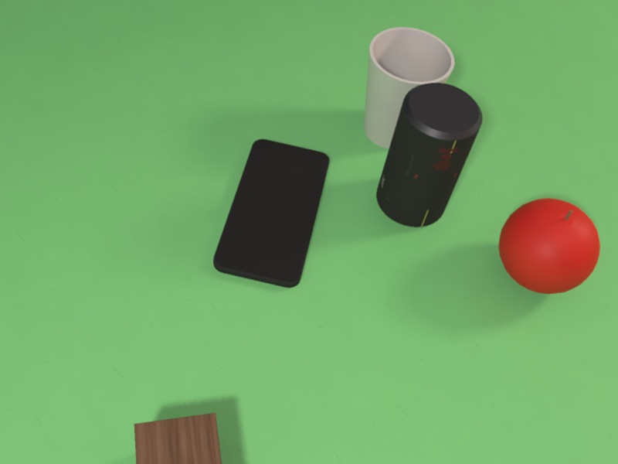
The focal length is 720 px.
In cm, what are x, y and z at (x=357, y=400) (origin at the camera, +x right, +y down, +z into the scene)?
(3.7, 13.0, 55.0)

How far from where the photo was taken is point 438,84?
1.952 feet

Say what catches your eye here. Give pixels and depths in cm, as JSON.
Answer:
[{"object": "can", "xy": [427, 153], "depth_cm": 57.8}, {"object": "cup", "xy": [404, 63], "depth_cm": 70.3}, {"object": "phone", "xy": [273, 214], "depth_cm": 63.8}]

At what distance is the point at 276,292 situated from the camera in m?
0.60

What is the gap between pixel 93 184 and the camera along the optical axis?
0.65 m

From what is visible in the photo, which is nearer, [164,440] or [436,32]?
[164,440]

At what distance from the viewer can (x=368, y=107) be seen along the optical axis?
693mm

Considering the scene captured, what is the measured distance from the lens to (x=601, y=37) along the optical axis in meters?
0.87

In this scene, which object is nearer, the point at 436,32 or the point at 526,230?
the point at 526,230

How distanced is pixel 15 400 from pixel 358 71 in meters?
0.48

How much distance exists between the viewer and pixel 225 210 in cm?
64.5

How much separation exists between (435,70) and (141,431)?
16.85 inches

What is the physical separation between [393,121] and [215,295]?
0.24m

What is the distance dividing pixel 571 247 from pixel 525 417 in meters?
0.14

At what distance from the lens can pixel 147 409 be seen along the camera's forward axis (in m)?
0.53

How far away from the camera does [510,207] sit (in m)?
0.69

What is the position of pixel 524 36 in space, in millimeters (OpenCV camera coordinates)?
(257, -232, 853)
